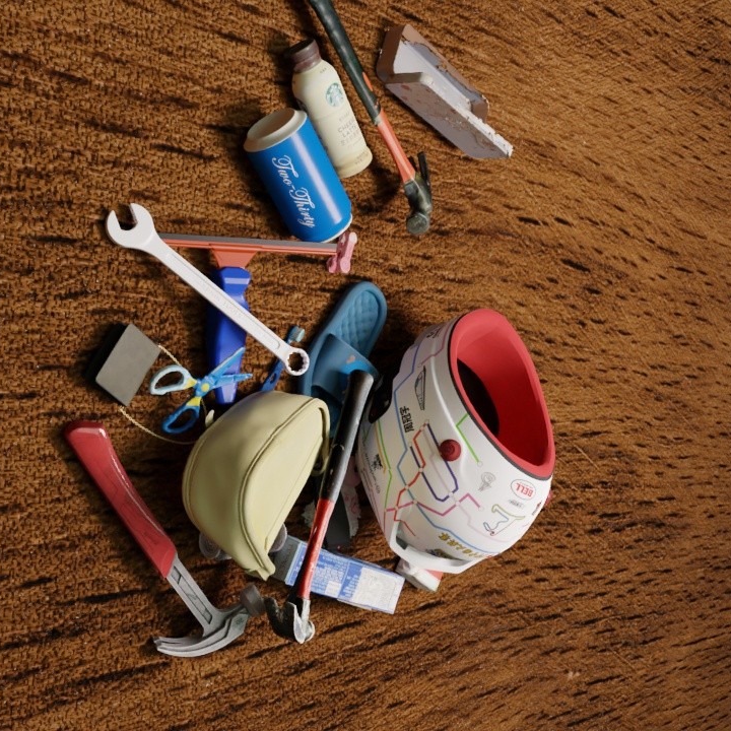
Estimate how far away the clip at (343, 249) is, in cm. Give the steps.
Opposite edges: (348, 230), (337, 273)
Real size across the line of sight: about 5.5 cm
Size in pixels = sqrt((348 - 337)^2 + (273 - 230)^2) = 44 px
Focal length: about 930 px
Depth = focal length * real size / size in pixels = 930 * 5.5 / 44 = 116.2 cm
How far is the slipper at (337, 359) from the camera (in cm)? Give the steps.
Opposite edges: (375, 284), (302, 394)
Real size across the line of sight: about 16.6 cm
Size in pixels = sqrt((375 - 302)^2 + (394 - 284)^2) = 132 px
Depth = focal length * real size / size in pixels = 930 * 16.6 / 132 = 117.0 cm
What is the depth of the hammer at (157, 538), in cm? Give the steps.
Opposite edges: (63, 433), (246, 625)
Real size across the line of sight: about 28.2 cm
Size in pixels = sqrt((246 - 63)^2 + (625 - 433)^2) = 265 px
Depth = focal length * real size / size in pixels = 930 * 28.2 / 265 = 99.0 cm
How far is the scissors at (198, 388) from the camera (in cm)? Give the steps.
Opposite edges: (149, 382), (242, 358)
Real size across the line of sight: about 10.3 cm
Size in pixels = sqrt((242 - 149)^2 + (382 - 358)^2) = 96 px
Depth = focal length * real size / size in pixels = 930 * 10.3 / 96 = 99.8 cm
